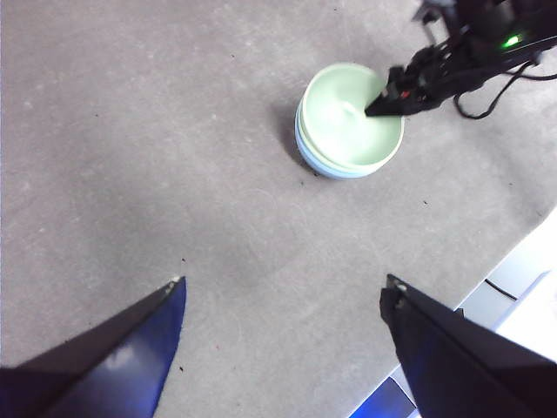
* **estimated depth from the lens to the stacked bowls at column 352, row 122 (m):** 0.55
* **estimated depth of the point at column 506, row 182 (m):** 0.62
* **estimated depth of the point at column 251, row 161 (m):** 0.56
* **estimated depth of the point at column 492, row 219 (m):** 0.59
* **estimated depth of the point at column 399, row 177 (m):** 0.59
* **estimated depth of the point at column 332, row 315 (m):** 0.48
